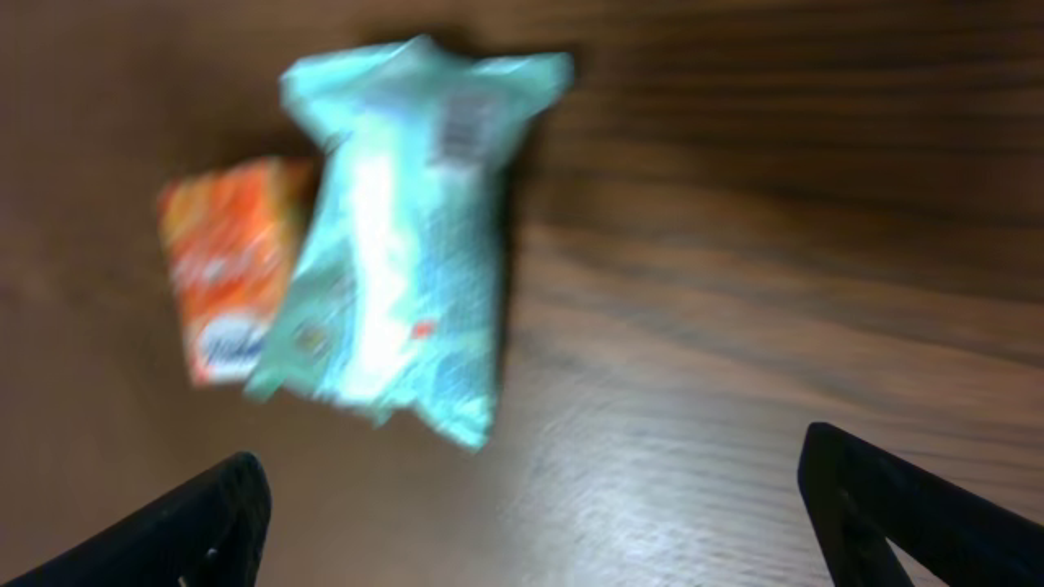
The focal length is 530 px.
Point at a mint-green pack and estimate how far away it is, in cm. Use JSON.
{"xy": [415, 113], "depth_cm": 13.8}
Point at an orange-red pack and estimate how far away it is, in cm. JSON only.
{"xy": [230, 211], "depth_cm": 17.6}
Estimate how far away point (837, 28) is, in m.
0.135
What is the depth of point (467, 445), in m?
0.187
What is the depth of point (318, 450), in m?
0.212
